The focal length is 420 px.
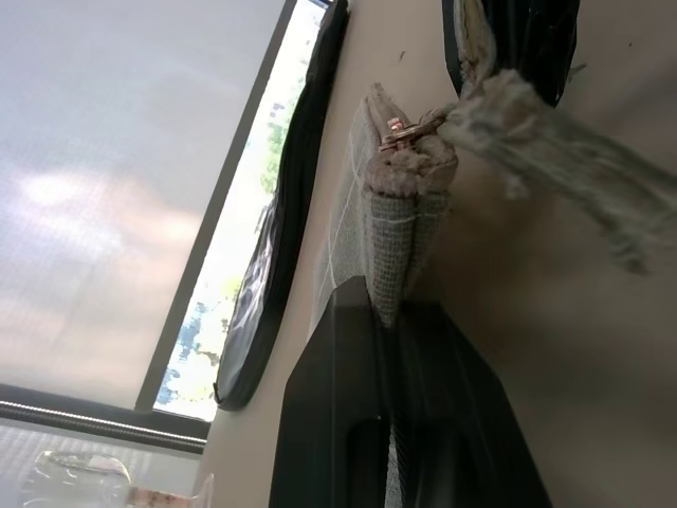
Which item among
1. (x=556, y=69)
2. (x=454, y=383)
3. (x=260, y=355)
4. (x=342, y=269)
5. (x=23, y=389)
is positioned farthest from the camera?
(x=23, y=389)

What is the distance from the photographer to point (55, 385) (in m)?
0.718

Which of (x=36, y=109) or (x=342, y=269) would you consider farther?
(x=36, y=109)

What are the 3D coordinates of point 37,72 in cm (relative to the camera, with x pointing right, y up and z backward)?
(-61.4, 37.2, -83.7)

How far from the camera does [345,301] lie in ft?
0.242

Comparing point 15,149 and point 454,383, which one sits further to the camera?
point 15,149

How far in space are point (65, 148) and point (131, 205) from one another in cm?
16.7

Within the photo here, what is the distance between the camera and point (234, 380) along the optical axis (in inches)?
17.36

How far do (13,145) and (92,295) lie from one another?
0.324 m

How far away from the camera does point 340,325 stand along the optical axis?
0.227 ft

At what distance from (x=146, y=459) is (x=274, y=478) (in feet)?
2.748

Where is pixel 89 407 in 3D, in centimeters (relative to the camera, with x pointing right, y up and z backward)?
(-43.7, -26.9, -72.1)

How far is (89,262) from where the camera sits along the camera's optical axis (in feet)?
2.620

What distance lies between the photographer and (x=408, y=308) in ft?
0.238

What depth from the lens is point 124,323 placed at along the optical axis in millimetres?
794

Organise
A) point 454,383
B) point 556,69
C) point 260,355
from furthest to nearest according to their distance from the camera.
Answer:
point 260,355 > point 556,69 > point 454,383

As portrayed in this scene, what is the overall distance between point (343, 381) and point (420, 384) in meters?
0.012

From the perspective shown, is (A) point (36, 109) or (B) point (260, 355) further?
(A) point (36, 109)

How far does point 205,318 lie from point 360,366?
904mm

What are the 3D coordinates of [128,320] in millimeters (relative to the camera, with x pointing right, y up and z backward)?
(-406, -126, -799)

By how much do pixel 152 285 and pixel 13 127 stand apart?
1.308 feet

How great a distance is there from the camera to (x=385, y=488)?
0.063m

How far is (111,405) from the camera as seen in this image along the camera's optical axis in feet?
2.433
